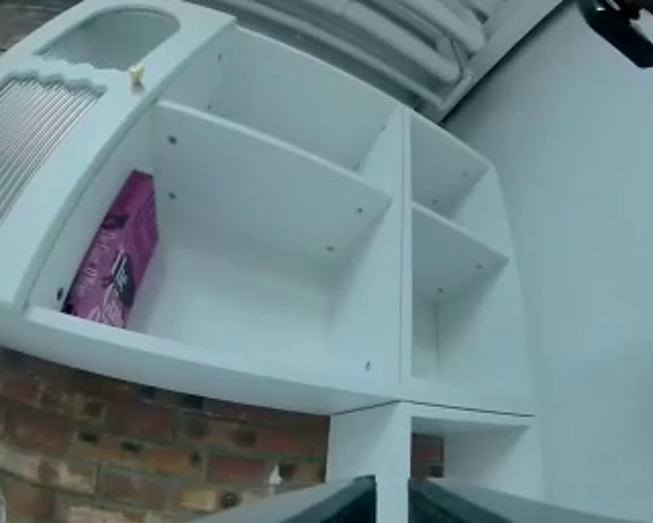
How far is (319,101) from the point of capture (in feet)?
2.278

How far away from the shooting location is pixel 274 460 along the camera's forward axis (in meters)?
0.514

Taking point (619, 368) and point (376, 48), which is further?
point (376, 48)

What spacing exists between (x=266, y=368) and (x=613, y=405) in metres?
0.643

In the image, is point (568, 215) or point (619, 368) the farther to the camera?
point (568, 215)

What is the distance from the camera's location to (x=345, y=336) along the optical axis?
51.5 cm

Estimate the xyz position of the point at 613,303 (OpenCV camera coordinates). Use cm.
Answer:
(59.8, 6.3, 47.2)

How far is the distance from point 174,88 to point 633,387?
3.143 ft

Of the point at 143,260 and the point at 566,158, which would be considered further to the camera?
the point at 566,158

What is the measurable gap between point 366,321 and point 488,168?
0.576 m

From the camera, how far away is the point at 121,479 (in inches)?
16.00

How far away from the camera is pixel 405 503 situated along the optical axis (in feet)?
0.861

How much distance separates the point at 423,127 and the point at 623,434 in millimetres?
792

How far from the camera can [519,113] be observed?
96.8 centimetres

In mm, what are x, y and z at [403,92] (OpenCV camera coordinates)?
(301, -734, 1251)

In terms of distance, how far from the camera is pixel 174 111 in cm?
41.9

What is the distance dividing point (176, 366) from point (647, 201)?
89.1cm

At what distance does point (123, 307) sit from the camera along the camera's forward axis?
0.446 meters

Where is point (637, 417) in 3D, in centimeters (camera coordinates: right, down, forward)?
(56.7, 26.6, 33.6)

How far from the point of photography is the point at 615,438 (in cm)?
35.8

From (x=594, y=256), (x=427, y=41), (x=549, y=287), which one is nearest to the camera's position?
(x=594, y=256)

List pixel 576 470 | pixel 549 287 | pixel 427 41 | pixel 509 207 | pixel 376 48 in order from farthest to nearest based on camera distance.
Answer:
pixel 427 41 → pixel 376 48 → pixel 509 207 → pixel 549 287 → pixel 576 470

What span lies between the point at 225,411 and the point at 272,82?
69.0 centimetres
